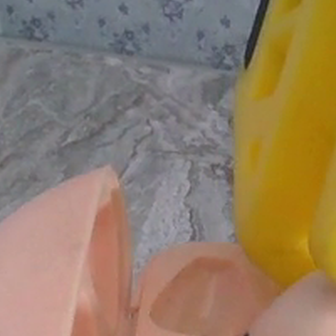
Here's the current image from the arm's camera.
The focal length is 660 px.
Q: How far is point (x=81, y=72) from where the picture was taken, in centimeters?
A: 63.4 cm
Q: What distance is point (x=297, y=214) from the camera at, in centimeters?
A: 7.1 cm
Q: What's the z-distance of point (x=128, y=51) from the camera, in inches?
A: 29.1 in
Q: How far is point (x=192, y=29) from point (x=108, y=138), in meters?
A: 0.197 m
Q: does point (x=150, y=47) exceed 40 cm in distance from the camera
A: yes
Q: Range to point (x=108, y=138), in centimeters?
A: 55.5 cm
